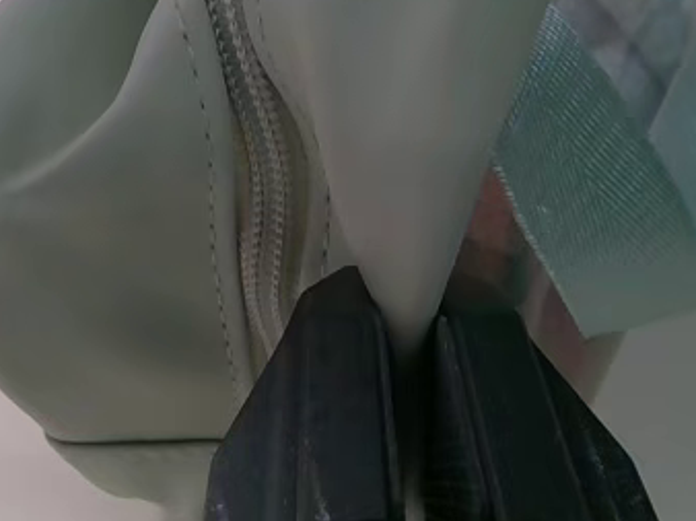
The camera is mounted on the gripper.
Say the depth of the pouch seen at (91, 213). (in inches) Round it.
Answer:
It's 4 in away.
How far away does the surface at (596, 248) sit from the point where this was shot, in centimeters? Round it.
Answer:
12 cm or so.
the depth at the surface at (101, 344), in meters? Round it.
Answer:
The camera is 0.12 m from the surface at (101, 344).
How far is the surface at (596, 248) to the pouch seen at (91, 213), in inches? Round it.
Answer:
That's roughly 3 in.
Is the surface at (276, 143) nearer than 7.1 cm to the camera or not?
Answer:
nope
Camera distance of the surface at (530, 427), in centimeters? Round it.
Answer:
Maybe 7 cm.
